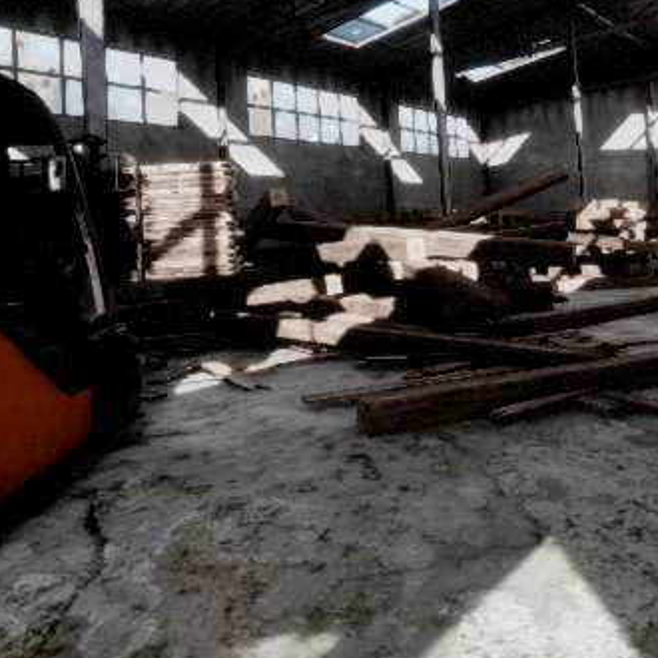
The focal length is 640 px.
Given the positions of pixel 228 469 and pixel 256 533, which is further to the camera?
pixel 228 469

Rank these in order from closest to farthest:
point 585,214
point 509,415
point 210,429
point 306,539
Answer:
point 306,539 < point 509,415 < point 210,429 < point 585,214

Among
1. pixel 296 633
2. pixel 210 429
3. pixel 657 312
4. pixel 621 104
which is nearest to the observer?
pixel 296 633

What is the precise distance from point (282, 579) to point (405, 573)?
491 mm

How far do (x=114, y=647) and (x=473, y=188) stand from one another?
2918cm

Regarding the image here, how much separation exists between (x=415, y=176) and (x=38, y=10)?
1562 centimetres

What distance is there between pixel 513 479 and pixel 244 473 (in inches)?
60.9

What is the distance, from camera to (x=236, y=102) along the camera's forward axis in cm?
1929

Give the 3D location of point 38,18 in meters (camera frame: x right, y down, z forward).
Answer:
(-7.07, -7.60, 14.95)

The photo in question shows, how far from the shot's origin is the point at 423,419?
455 centimetres

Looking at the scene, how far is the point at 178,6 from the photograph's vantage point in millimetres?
16492

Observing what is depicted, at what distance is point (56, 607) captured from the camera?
2.76 m

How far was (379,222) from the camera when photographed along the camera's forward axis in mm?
17955

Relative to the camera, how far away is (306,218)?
10.2 meters

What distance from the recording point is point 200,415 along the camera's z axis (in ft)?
17.8

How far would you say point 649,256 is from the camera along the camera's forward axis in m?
13.2

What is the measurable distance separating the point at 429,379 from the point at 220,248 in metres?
2.11

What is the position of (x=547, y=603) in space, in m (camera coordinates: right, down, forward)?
(0.78, 0.94, 2.43)

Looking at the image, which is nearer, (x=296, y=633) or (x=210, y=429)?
(x=296, y=633)

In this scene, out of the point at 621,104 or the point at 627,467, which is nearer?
the point at 627,467

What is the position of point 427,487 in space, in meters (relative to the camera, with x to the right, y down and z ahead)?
(0.53, 0.80, 3.55)

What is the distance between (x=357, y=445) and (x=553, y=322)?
15.0 feet

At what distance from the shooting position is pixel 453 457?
3.96 m
